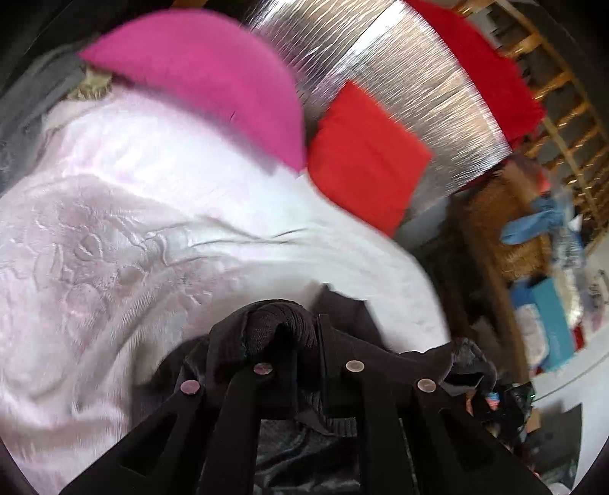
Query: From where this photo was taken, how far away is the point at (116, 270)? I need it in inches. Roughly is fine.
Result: That's 7 inches.
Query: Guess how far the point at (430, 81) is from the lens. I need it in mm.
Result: The camera is 501 millimeters from the point at (430, 81).
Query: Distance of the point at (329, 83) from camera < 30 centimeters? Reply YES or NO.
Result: NO
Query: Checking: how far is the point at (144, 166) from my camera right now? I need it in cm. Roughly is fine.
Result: About 25 centimeters.
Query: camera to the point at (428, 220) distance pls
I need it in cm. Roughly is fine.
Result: I'd say 99 centimeters.
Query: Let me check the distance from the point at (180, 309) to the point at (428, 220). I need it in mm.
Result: Around 1088 millimeters, point to point.
